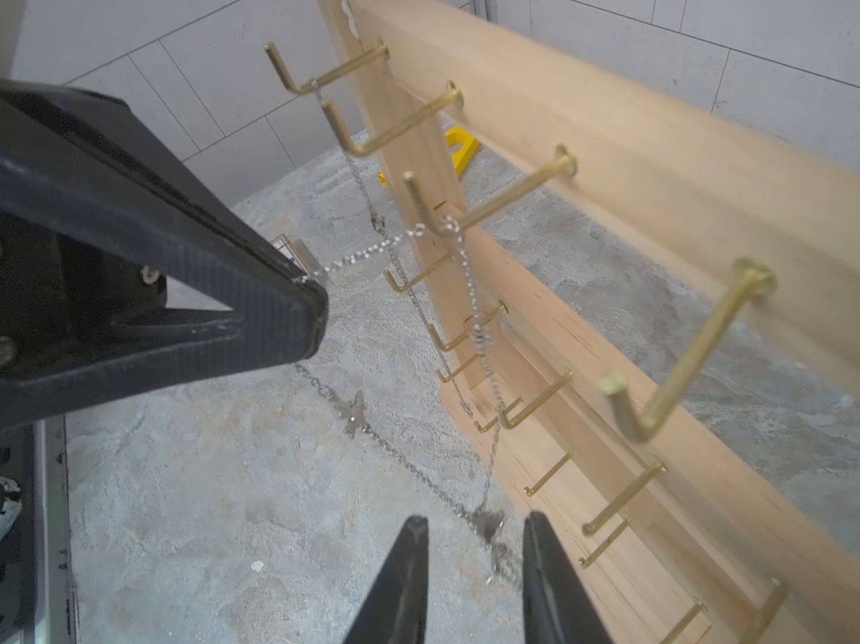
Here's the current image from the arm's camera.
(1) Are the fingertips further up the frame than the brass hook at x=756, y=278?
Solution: no
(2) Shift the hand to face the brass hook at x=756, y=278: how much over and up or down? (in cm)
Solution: right by 4.2 cm, up by 6.1 cm
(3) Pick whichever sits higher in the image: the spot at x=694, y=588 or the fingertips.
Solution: the fingertips
